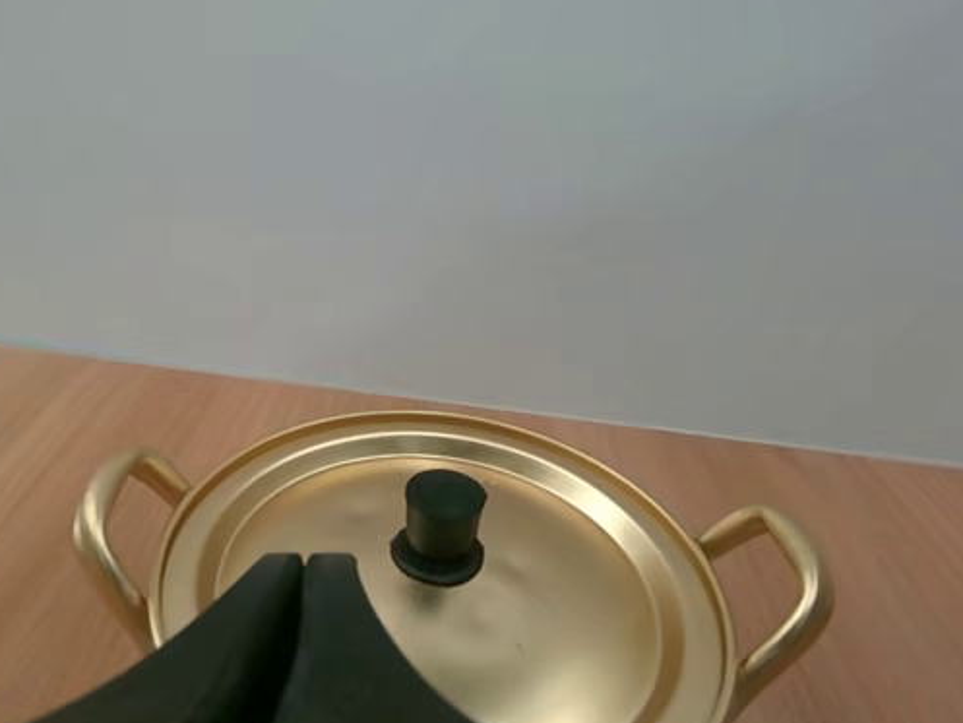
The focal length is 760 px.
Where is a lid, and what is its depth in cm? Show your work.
Location: (584, 646)
Endpoints: (208, 479), (727, 699)
Span in the image = √((727 - 208)² + (699 - 479)²) = 564 px
Physical span ≈ 16.6 cm
Depth = focal length · physical span / span in the image = 760 · 16.6 / 564 = 22.4 cm
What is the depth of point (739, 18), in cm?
32.7
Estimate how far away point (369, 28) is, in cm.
34.5
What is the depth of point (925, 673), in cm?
29.6
